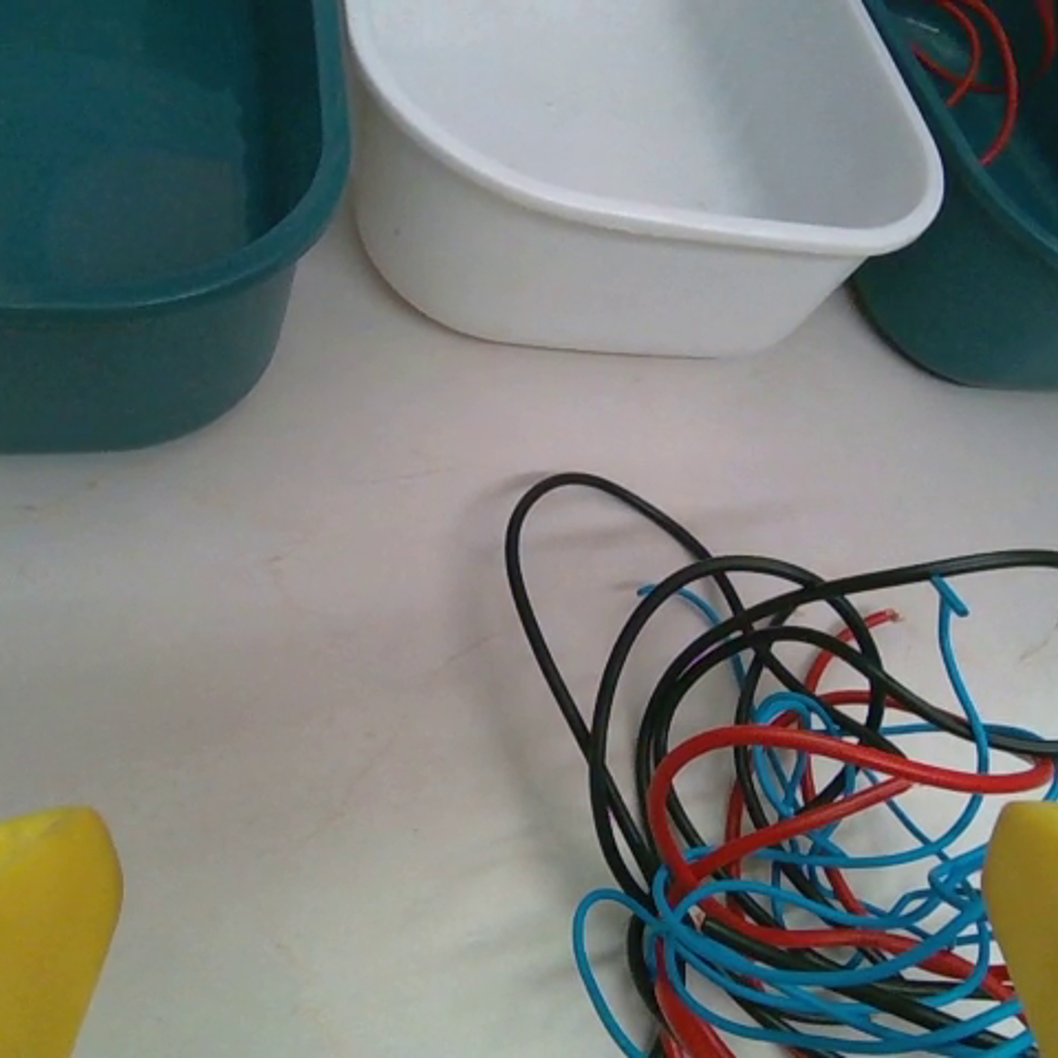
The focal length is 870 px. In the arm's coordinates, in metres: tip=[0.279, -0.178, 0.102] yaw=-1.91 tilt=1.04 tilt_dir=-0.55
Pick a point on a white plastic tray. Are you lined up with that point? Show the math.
White plastic tray: pixel (594, 175)
Spot straight below the gripper: (397, 941)
Error right in the image: about 0.045 m
Error up in the image: about 0.231 m
Image right, in the arm's axes = (cos(yaw), sin(yaw)) = (cos(-1.91), sin(-1.91)) = (-0.333, -0.943)
Image up, in the arm's axes = (-sin(yaw), cos(yaw)) = (0.943, -0.333)
Move = error right * image right + error up * image up = 0.045 * (-0.333, -0.943) + 0.231 * (0.943, -0.333) = (0.203, -0.119) m
Goal = tip + move = (0.279, -0.178) + (0.203, -0.119) = (0.482, -0.297) m
Length of the move = sqrt(0.203^2 + (-0.119)^2) = 0.235 m
Lined up (within 0.02 m)? 0.235 >= 0.02, so no
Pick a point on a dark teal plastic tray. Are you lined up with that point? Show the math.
Dark teal plastic tray: pixel (80, 188)
Spot straight below the gripper: (397, 941)
Error right in the image: about -0.098 m
Error up in the image: about 0.171 m
Image right, in the arm's axes = (cos(yaw), sin(yaw)) = (cos(-1.91), sin(-1.91)) = (-0.333, -0.943)
Image up, in the arm's axes = (-sin(yaw), cos(yaw)) = (0.943, -0.333)
Move = error right * image right + error up * image up = -0.098 * (-0.333, -0.943) + 0.171 * (0.943, -0.333) = (0.194, 0.035) m
Goal = tip + move = (0.279, -0.178) + (0.194, 0.035) = (0.473, -0.143) m
Length of the move = sqrt(0.194^2 + 0.035^2) = 0.197 m
Lined up (within 0.02 m)? 0.197 >= 0.02, so no
